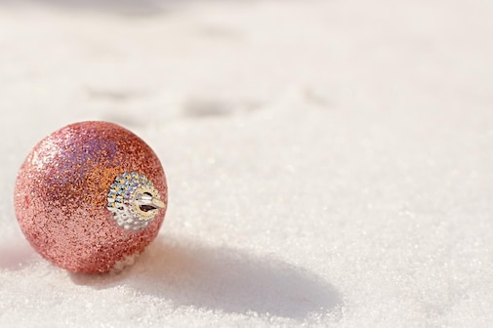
From where the picture was taken, the glitter ball is about 0.43 m away.
The estimated distance from the glitter ball at pixel (90,197) to the surface at (69,183) is 0.01 m.
Depth-wise, of the surface at (436,158) and the surface at (281,265), the nearer is the surface at (281,265).
The z-distance from the camera to the surface at (342,167) is 0.56 m.
The 3D distance between the surface at (281,265) and the surface at (342,167) comes to 0.11 m.
Judging by eye, the surface at (69,183) is 0.43 m from the camera.
